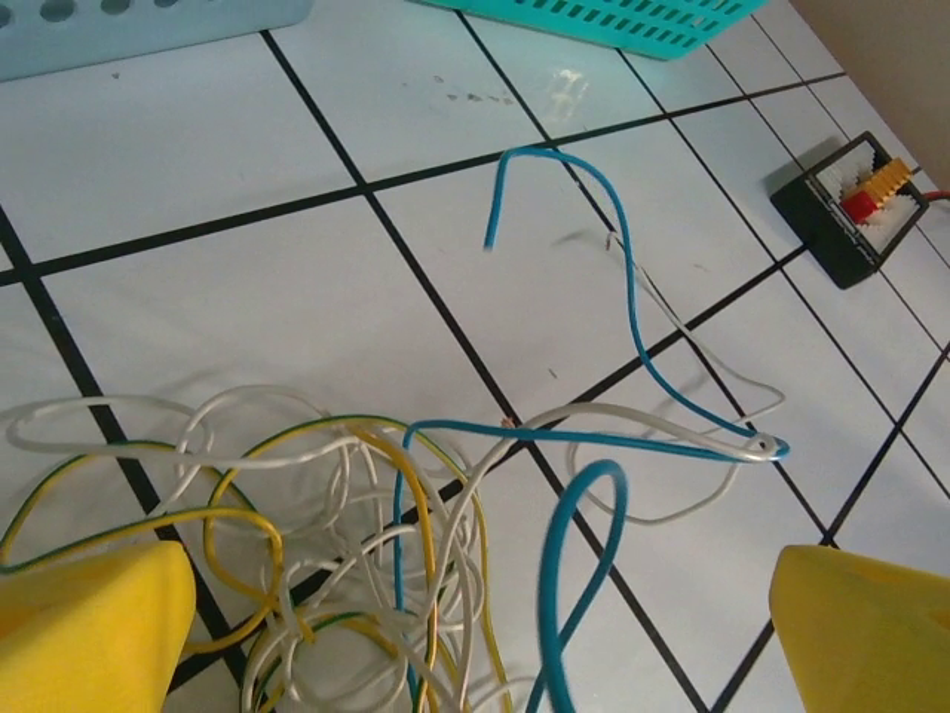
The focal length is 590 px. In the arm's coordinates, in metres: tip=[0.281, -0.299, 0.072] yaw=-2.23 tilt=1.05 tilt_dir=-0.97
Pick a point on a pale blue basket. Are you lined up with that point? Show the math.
Pale blue basket: at (48, 36)
Spot straight below the gripper: (361, 612)
Error right in the picture ≈ -0.103 m
Error up in the picture ≈ 0.131 m
Picture right, in the arm's axes = (cos(yaw), sin(yaw)) = (cos(-2.23), sin(-2.23)) = (-0.612, -0.790)
Picture up, in the arm's axes = (-sin(yaw), cos(yaw)) = (0.790, -0.612)
Move = error right × picture right + error up × picture up = -0.103 × (-0.612, -0.790) + 0.131 × (0.790, -0.612) = (0.167, 0.001) m
New position = tip + move = (0.281, -0.299) + (0.167, 0.001) = (0.448, -0.298) m
Length of the move = √(0.167² + 0.001²) = 0.167 m
Lined up (within 0.02 m)? 0.167 ≥ 0.02, so no
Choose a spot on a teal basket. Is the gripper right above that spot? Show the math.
Teal basket: at (655, 28)
Spot straight below the gripper: (361, 612)
Error right in the picture ≈ 0.122 m
Error up in the picture ≈ 0.285 m
Picture right, in the arm's axes = (cos(yaw), sin(yaw)) = (cos(-2.23), sin(-2.23)) = (-0.612, -0.790)
Picture up, in the arm's axes = (-sin(yaw), cos(yaw)) = (0.790, -0.612)
Move = error right × picture right + error up × picture up = 0.122 × (-0.612, -0.790) + 0.285 × (0.790, -0.612) = (0.150, -0.271) m
New position = tip + move = (0.281, -0.299) + (0.150, -0.271) = (0.431, -0.570) m
Length of the move = √(0.150² + (-0.271)²) = 0.310 m
Lined up (within 0.02 m)? 0.310 ≥ 0.02, so no
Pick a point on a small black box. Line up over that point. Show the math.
Small black box: at (809, 208)
Spot straight below the gripper: (361, 612)
Error right in the picture ≈ 0.229 m
Error up in the picture ≈ 0.213 m
Picture right, in the arm's axes = (cos(yaw), sin(yaw)) = (cos(-2.23), sin(-2.23)) = (-0.612, -0.790)
Picture up, in the arm's axes = (-sin(yaw), cos(yaw)) = (0.790, -0.612)
Move = error right × picture right + error up × picture up = 0.229 × (-0.612, -0.790) + 0.213 × (0.790, -0.612) = (0.028, -0.311) m
New position = tip + move = (0.281, -0.299) + (0.028, -0.311) = (0.309, -0.610) m
Length of the move = √(0.028² + (-0.311)²) = 0.312 m
Lined up to begin with (within 0.02 m)? 0.312 ≥ 0.02, so no
